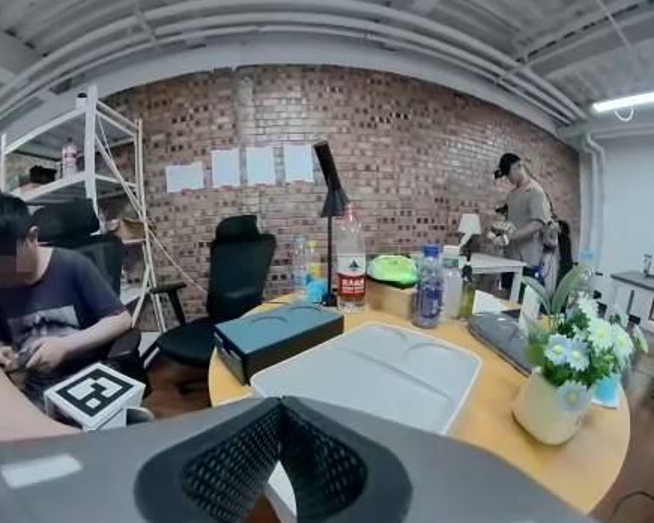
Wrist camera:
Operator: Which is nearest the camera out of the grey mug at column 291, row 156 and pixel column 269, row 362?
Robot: Not found
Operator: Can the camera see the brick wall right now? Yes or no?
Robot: Yes
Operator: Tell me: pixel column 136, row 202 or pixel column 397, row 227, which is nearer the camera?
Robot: Pixel column 136, row 202
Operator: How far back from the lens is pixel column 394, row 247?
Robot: Around 6.3 feet
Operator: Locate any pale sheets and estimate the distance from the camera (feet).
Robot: column 262, row 166, 5.2 feet
